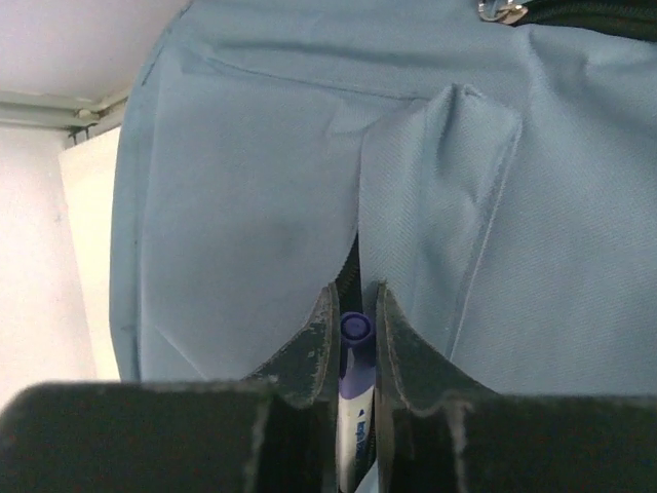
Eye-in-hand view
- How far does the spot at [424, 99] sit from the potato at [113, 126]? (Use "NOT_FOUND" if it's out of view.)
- NOT_FOUND
